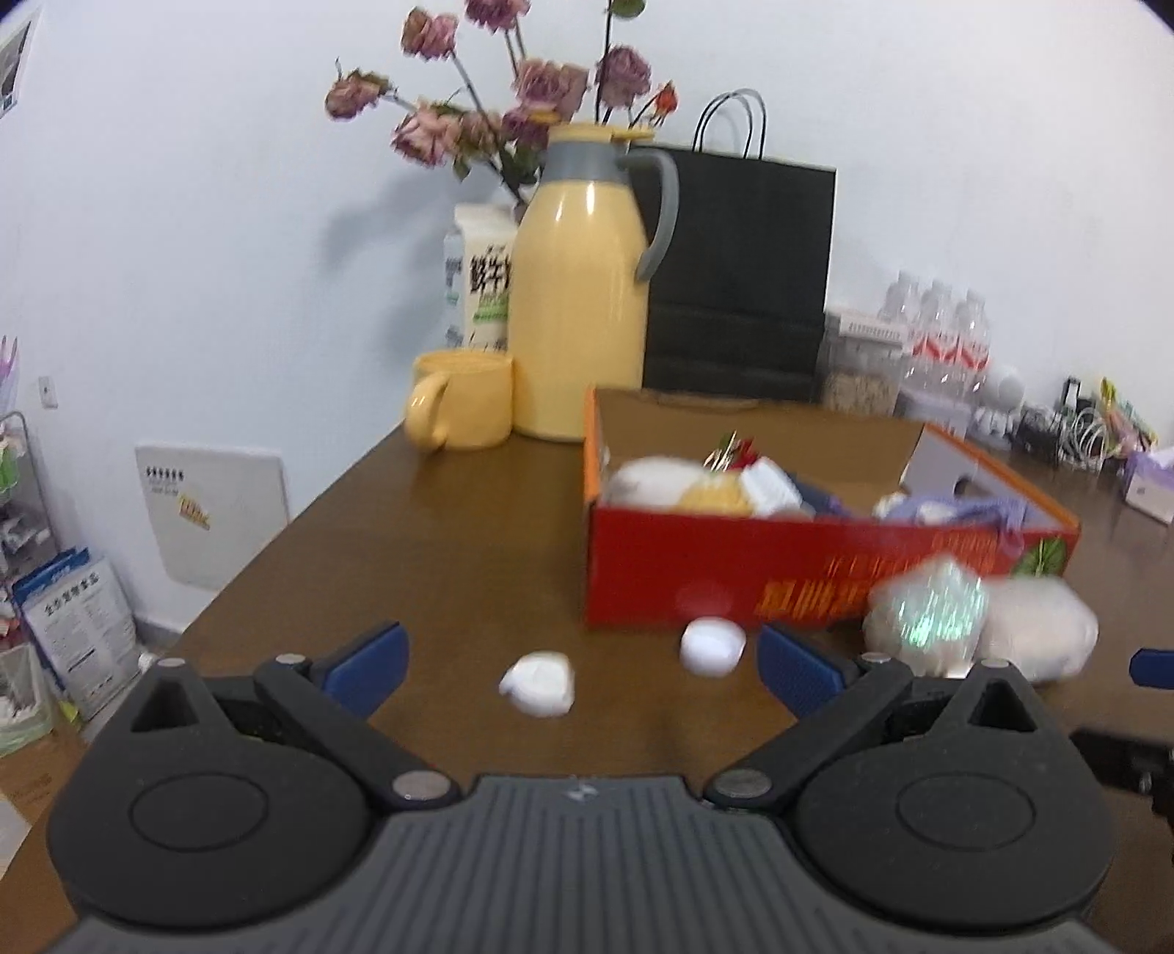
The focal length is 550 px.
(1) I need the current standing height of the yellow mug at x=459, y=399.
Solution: Approx. 7.6 cm.
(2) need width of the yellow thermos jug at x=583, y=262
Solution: Approx. 13.2 cm.
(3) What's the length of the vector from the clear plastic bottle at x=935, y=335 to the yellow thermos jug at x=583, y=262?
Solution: Approx. 53.7 cm.
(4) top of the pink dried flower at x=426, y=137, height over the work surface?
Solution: Approx. 32.8 cm.
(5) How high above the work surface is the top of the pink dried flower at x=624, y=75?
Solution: Approx. 41.6 cm.
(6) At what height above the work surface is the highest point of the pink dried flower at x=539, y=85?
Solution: Approx. 38.6 cm.
